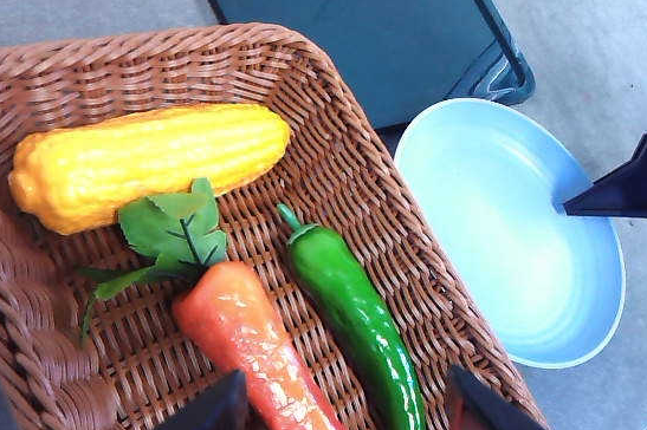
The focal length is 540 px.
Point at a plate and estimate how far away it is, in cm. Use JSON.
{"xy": [489, 175], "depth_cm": 41.8}
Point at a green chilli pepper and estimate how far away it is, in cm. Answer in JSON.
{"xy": [331, 275], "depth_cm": 27.3}
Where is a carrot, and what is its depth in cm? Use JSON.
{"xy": [228, 314], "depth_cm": 22.9}
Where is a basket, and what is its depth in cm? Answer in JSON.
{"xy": [82, 403], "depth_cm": 19.9}
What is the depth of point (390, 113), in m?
0.39
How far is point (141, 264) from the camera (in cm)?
25.6
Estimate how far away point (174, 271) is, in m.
0.24
